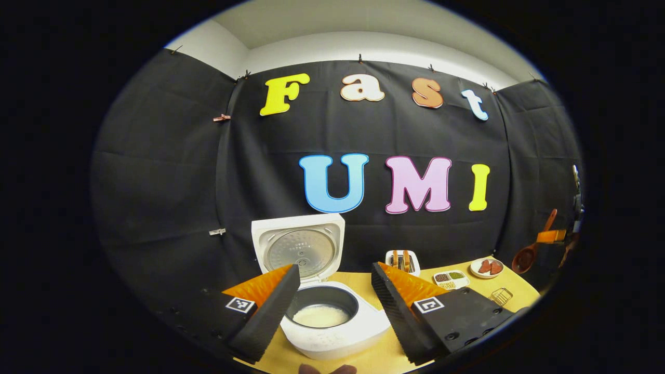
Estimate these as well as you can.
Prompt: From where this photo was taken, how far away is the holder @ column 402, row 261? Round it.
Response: 50 centimetres or so.

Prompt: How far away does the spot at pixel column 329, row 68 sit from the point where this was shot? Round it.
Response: Depth: 75 centimetres.

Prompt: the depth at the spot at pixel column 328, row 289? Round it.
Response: Maybe 42 centimetres.

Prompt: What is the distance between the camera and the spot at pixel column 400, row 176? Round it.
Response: It's about 73 centimetres away.

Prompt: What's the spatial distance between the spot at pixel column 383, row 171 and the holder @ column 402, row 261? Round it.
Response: Somewhere around 46 centimetres.

